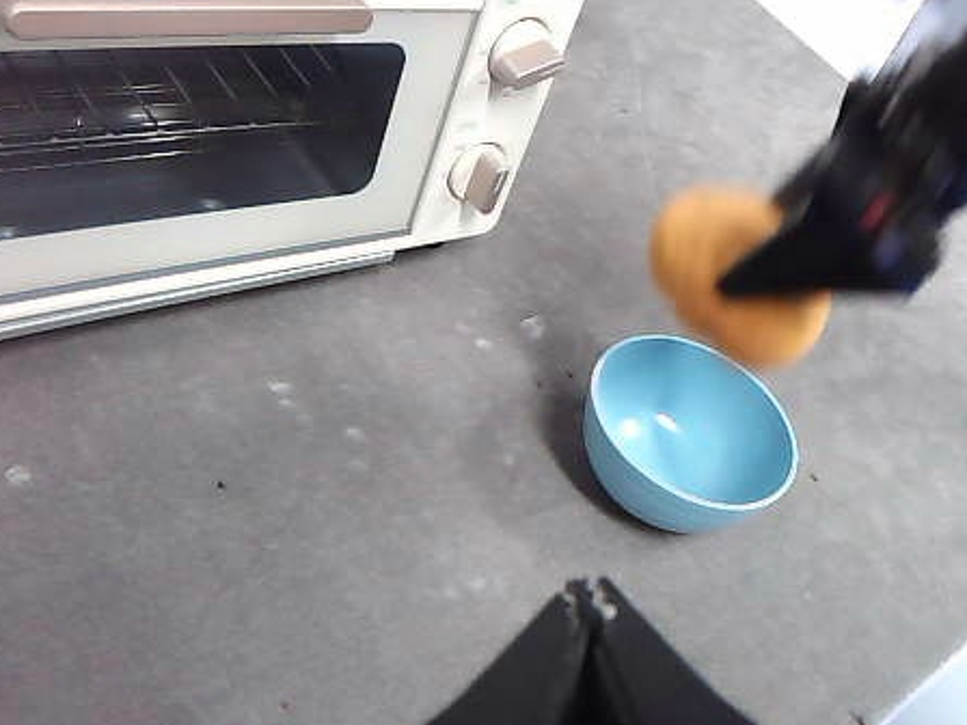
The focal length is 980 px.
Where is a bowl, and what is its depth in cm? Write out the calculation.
Position in the image: (689, 439)
Edge pixels: (602, 355), (756, 509)
Apparent span = sqrt((756 - 602)**2 + (509 - 355)**2) = 218 px
True span ~ 11.7 cm
Depth = focal length * true span / apparent span = 980 * 11.7 / 218 = 52.6 cm
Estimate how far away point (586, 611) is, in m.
0.116
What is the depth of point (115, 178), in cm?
41.8
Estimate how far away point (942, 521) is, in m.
0.630
